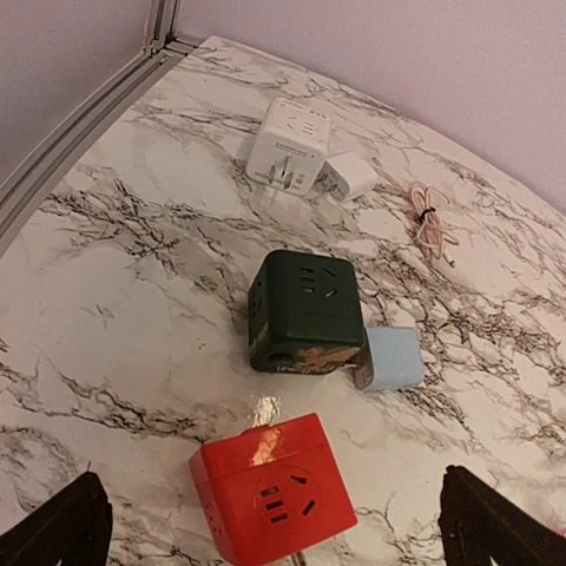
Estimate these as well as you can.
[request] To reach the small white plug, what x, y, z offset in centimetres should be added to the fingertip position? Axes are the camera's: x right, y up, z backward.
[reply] 6.9, 15.4, -24.2
